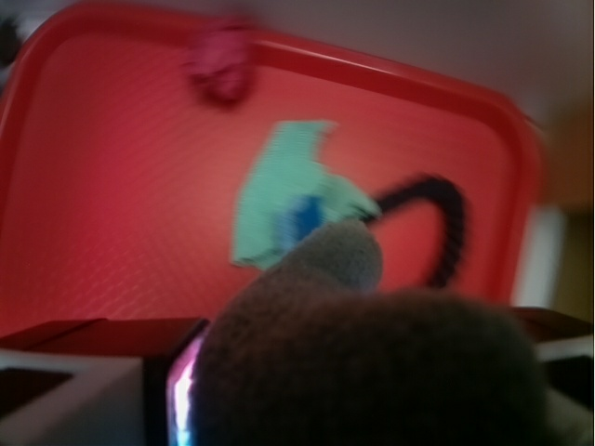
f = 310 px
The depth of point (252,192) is 25.3 centimeters.
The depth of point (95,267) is 25.5 centimeters.
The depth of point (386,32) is 23.0 centimeters.
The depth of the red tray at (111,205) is 25.6 centimeters.
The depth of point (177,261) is 25.7 centimeters.
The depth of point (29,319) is 25.1 centimeters.
